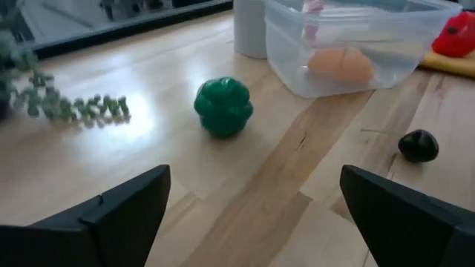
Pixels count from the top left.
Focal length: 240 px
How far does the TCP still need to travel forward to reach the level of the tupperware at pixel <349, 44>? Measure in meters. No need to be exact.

0.14 meters

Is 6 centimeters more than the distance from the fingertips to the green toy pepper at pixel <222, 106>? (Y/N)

N

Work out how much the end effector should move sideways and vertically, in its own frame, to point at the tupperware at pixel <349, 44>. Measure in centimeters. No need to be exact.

9 centimeters right, then 6 centimeters up

